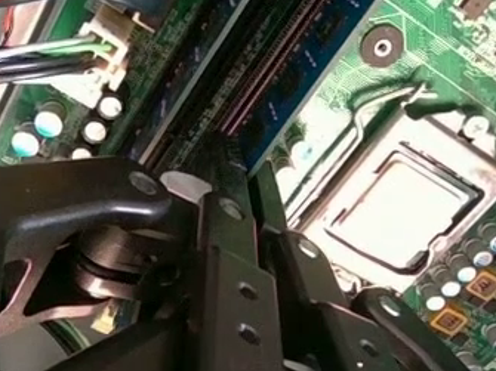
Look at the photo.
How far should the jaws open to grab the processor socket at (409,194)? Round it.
I'd estimate 5 cm.
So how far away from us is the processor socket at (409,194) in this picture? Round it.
Roughly 18 cm from the viewpoint.
